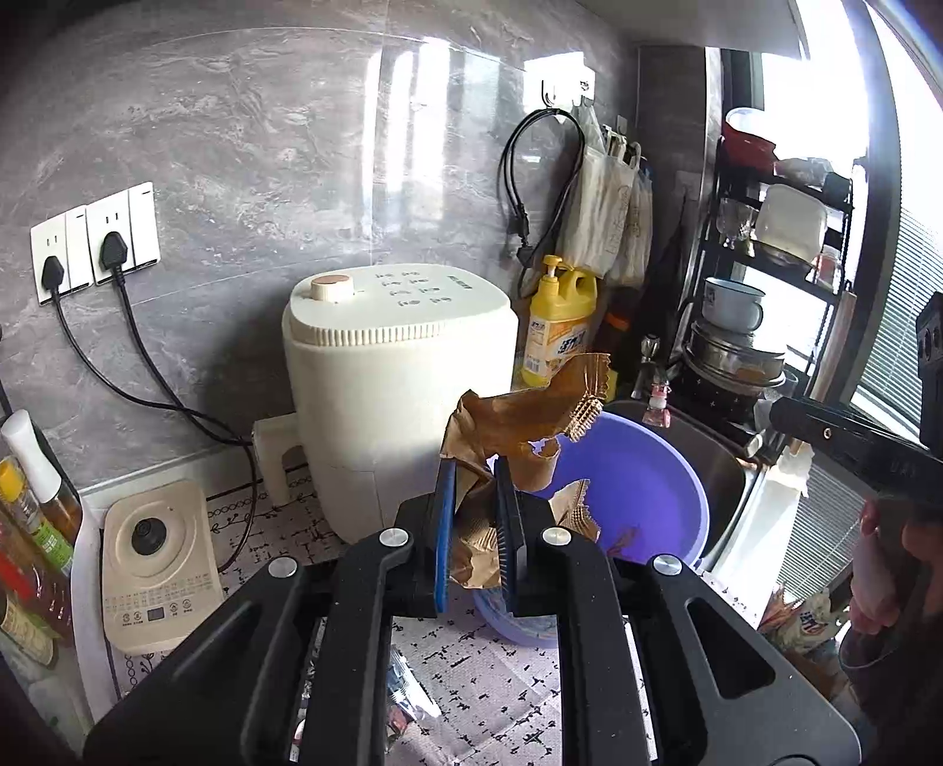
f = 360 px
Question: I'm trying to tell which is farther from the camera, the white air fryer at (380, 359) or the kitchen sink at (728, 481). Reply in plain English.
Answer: Of the white air fryer at (380, 359) and the kitchen sink at (728, 481), the one farther from the camera is the kitchen sink.

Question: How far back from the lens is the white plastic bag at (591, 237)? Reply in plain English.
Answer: The white plastic bag at (591, 237) appears at a camera distance of 22.1 in.

